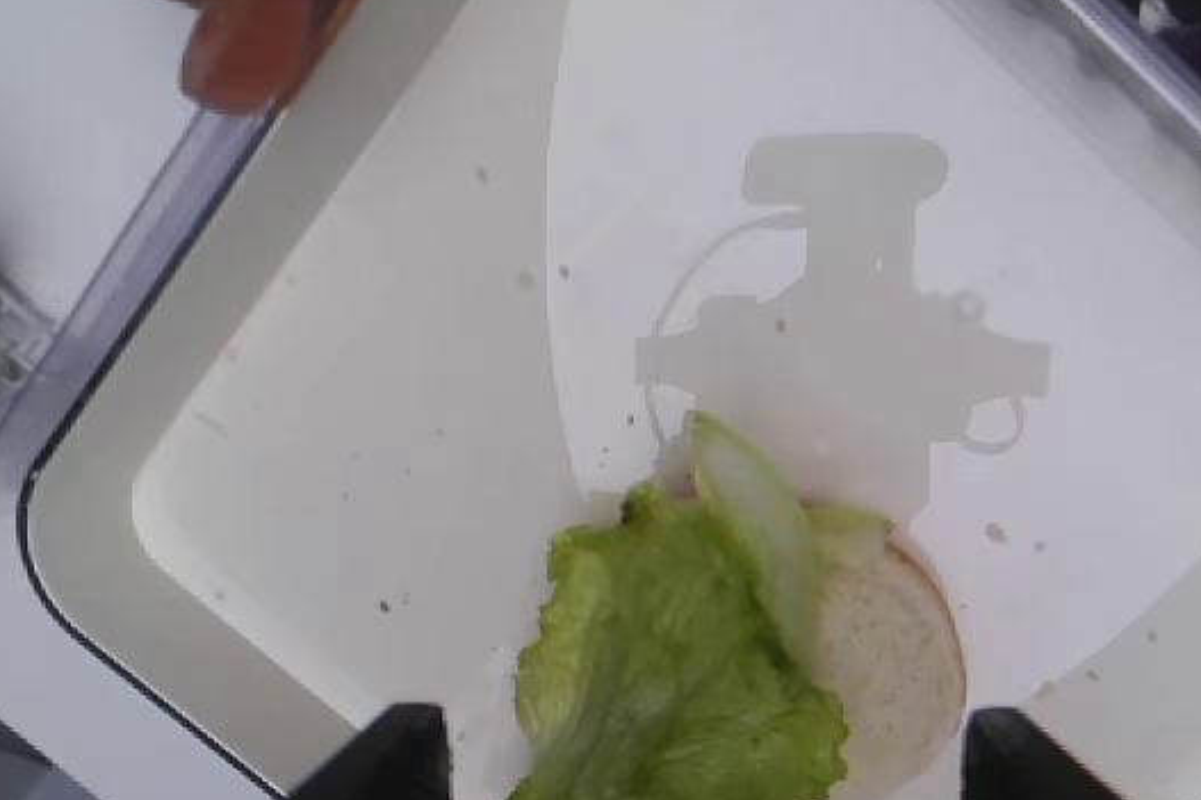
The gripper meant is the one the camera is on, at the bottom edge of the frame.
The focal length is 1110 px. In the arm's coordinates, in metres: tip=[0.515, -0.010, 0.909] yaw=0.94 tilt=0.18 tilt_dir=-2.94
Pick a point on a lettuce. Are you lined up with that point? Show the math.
Lettuce: pixel (668, 746)
Spot straight below the gripper: (774, 520)
Error right in the picture ≈ -0.021 m
Error up in the picture ≈ -0.050 m
Picture right, in the arm's axes = (cos(yaw), sin(yaw)) = (cos(0.94), sin(0.94)) = (0.590, 0.808)
Picture up, in the arm's axes = (-sin(yaw), cos(yaw)) = (-0.808, 0.590)
Move = error right · picture right + error up · picture up = -0.021 · (0.590, 0.808) + (-0.050) · (-0.808, 0.590) = (0.028, -0.046) m
Goal = tip + move = (0.515, -0.010) + (0.028, -0.046) = (0.543, -0.056) m
Distance to move = √(0.028² + (-0.046)²) = 0.054 m
Lined up (within 0.02 m)? 0.054 ≥ 0.02, so no
